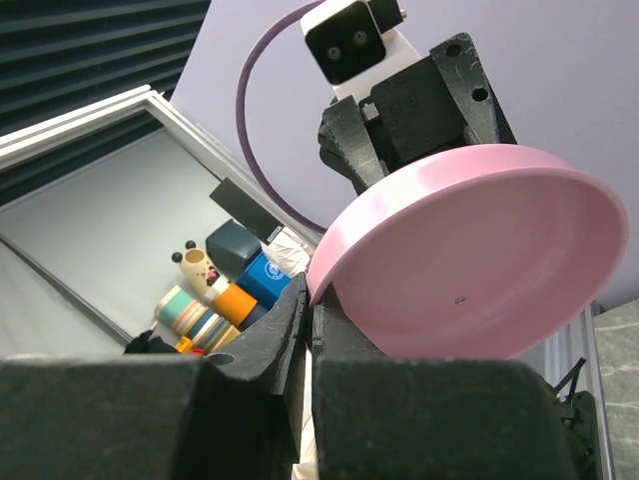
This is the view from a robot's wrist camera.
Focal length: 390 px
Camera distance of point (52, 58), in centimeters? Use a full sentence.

Looking through the camera, point (52, 58) is about 215.5 centimeters away.

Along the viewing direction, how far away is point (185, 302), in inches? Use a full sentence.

The camera sees point (185, 302) at a depth of 90.2 inches.

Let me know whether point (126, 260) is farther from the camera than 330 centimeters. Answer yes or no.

No.

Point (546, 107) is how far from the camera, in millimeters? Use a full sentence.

The distance from the camera to point (546, 107) is 567 millimeters.

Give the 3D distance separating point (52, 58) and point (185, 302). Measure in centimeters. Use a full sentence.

From point (52, 58) to point (185, 302) it is 154.4 centimeters.

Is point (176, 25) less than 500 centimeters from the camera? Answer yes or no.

Yes.

